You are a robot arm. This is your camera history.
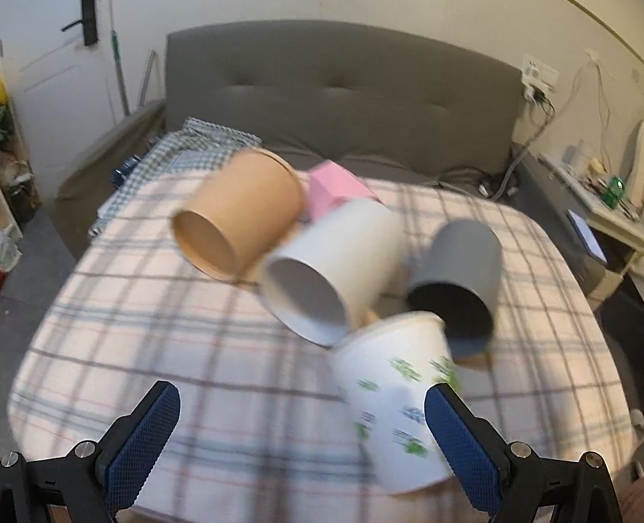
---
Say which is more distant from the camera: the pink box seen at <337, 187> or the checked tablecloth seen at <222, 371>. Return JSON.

{"estimate": "pink box"}

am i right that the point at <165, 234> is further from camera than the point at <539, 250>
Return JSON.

{"estimate": false}

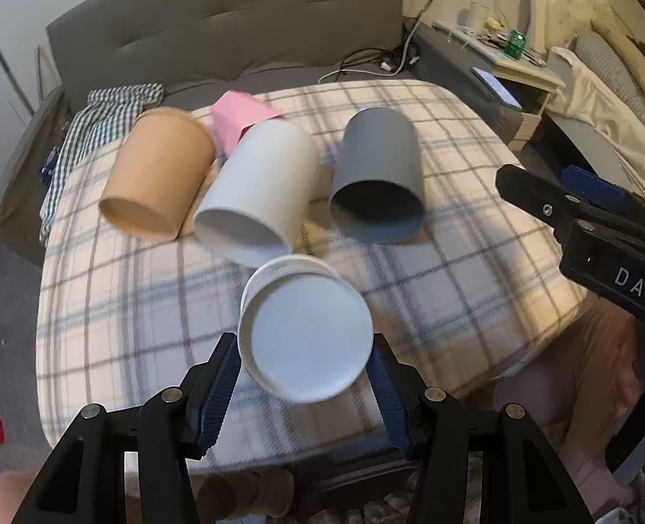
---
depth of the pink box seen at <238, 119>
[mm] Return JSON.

{"estimate_mm": 214}

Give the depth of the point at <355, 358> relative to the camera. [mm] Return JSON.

{"estimate_mm": 101}

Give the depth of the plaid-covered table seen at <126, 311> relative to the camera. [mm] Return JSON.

{"estimate_mm": 190}

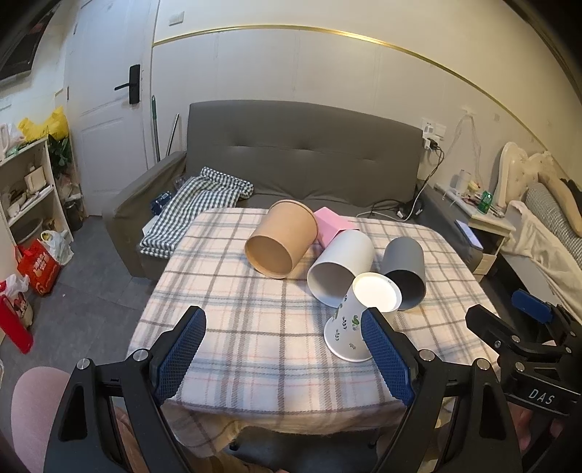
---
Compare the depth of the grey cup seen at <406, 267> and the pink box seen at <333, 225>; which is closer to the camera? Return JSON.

{"estimate": "grey cup"}

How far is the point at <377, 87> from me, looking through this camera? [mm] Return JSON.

{"estimate_mm": 811}

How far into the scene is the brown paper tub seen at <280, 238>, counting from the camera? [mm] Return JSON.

{"estimate_mm": 275}

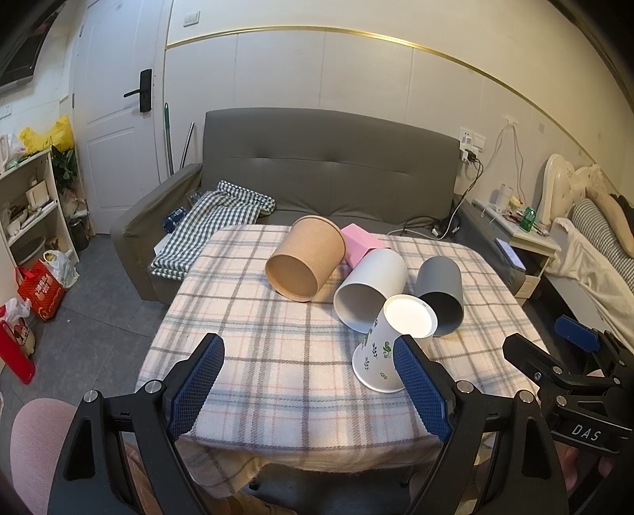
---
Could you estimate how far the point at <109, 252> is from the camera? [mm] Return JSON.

{"estimate_mm": 1201}

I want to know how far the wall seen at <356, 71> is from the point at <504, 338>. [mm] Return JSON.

{"estimate_mm": 1090}

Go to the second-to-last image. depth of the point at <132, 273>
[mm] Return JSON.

{"estimate_mm": 762}

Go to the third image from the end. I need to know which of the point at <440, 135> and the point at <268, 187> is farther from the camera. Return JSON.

{"estimate": "point at <440, 135>"}

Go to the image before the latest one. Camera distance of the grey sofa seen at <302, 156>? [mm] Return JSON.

{"estimate_mm": 938}

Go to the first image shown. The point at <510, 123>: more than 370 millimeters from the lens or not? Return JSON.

{"estimate": true}

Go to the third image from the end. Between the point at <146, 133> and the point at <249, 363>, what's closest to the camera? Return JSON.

{"estimate": "point at <249, 363>"}

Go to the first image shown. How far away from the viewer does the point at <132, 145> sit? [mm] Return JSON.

{"estimate_mm": 776}

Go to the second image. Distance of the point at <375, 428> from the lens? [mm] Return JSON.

{"estimate_mm": 163}

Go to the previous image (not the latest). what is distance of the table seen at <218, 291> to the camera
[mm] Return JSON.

{"estimate_mm": 286}

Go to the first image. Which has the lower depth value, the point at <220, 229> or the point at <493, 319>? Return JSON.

{"estimate": "point at <493, 319>"}

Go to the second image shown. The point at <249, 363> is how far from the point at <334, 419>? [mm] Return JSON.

{"estimate_mm": 100}

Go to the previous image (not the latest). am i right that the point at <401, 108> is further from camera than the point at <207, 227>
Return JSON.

{"estimate": true}

